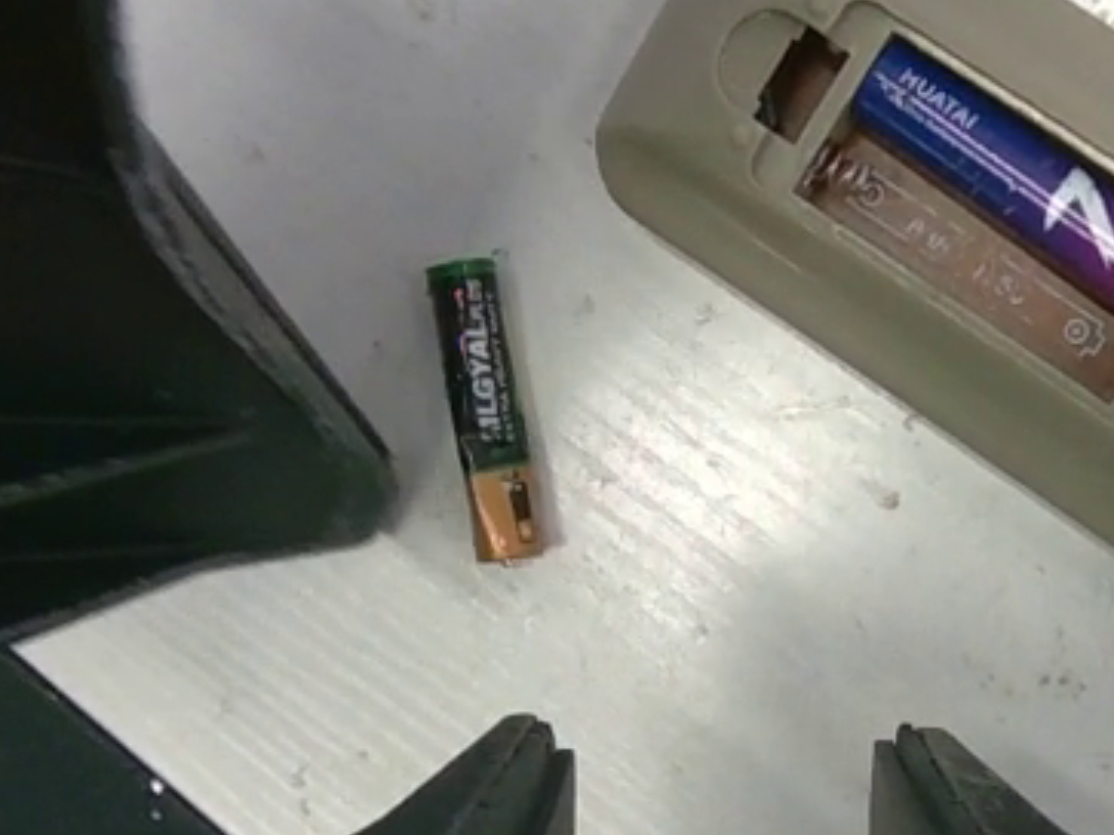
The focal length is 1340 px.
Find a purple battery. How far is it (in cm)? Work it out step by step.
Pixel: (1112, 244)
Edge pixels: (1001, 219), (1057, 138)
Size in the image = √((1057 - 1001)² + (219 - 138)²) = 98 px
Actual size ≈ 1.1 cm
Distance = focal length × actual size / size in the image = 1340 × 1.1 / 98 = 15.0 cm
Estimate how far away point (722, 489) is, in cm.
18.8
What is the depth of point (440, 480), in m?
0.20
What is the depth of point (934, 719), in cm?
18.6
